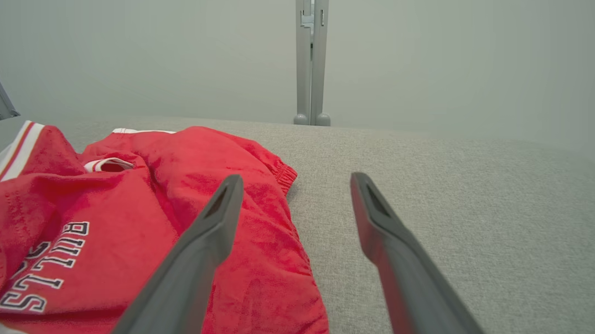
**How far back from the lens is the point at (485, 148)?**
Maybe 35.9 cm.

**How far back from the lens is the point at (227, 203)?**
Maybe 9.3 cm.

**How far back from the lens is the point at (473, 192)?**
Maybe 28.2 cm.

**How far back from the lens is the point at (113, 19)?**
Maybe 63.8 cm.

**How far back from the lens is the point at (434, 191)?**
Maybe 28.0 cm.

